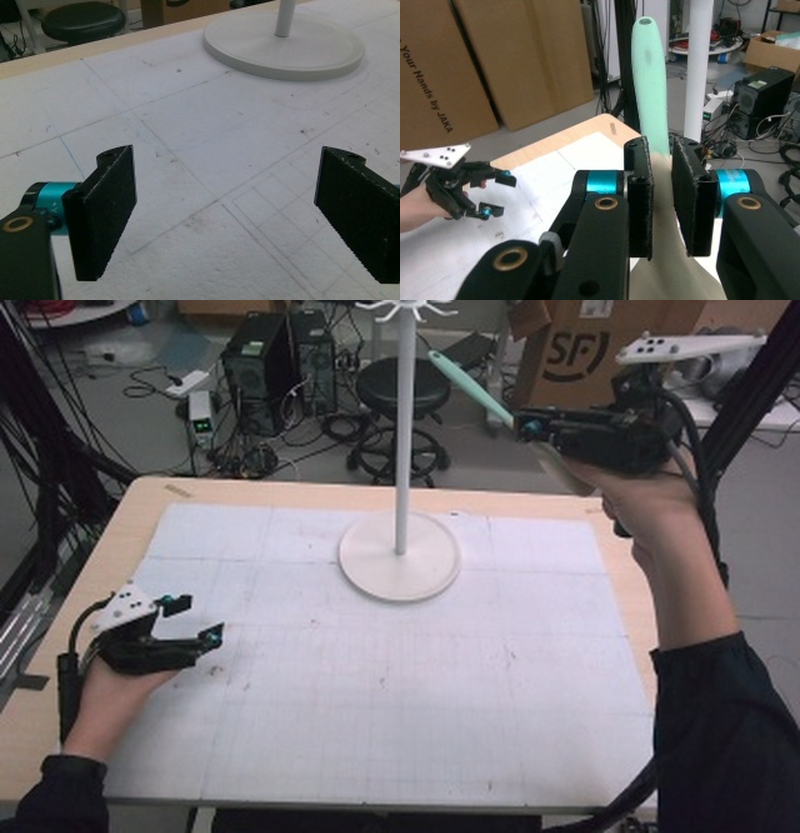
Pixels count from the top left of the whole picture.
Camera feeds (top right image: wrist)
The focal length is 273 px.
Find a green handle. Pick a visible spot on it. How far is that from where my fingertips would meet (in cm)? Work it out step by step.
Where the fingertips would meet: pixel (653, 165), depth ≈ 11.2 cm
Green handle: pixel (646, 81), depth ≈ 14.5 cm
Forward = object depth − fingertip depth = 14.5 − 11.2 = 3.3 cm
Right of the fingertips ≈ -0.1 cm
Down from the fingertips ≈ -4.3 cm
Total distance = √(forward² + right² + down²) = √(3.3² + (-0.1)² + (-4.3)²) = 5.4 cm
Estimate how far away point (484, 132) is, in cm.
196.4
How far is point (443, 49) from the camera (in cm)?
157.4
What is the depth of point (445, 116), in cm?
175.2
